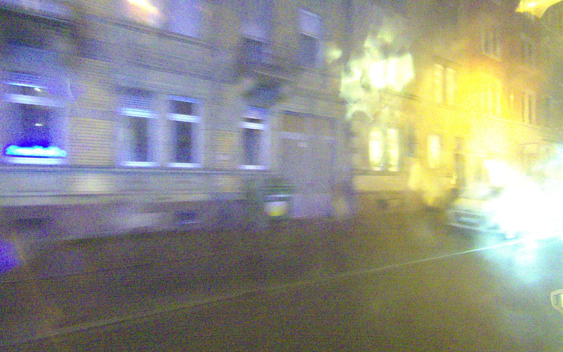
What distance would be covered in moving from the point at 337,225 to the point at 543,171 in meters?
19.5

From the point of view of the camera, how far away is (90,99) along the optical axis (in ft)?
23.8

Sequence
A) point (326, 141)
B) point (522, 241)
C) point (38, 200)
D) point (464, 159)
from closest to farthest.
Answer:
point (38, 200) → point (522, 241) → point (326, 141) → point (464, 159)

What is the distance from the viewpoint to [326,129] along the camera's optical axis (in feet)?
38.0

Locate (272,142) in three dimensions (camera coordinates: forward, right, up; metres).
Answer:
(9.80, -0.31, 1.09)

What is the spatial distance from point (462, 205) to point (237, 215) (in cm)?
683

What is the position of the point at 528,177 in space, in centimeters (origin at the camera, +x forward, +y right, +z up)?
(1954, 1676, -11)

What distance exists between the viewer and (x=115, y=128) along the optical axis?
7542 millimetres

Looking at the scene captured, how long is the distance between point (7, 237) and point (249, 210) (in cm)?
555

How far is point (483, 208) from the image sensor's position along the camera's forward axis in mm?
8309

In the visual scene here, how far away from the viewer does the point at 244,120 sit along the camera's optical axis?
11.6 metres

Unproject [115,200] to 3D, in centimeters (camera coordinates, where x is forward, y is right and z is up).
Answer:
(742, -423, -59)

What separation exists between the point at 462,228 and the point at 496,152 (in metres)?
12.2

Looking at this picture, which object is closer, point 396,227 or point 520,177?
point 396,227

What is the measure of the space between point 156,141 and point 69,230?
9.45 ft

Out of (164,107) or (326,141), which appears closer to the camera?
(164,107)

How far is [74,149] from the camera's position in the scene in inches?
279

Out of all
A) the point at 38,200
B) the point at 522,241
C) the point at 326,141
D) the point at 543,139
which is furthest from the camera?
the point at 543,139

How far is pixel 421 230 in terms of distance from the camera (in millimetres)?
8762

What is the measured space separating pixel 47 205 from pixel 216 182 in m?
4.03

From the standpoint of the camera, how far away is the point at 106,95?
291 inches

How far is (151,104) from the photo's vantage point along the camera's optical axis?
26.6ft

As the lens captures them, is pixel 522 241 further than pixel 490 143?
No
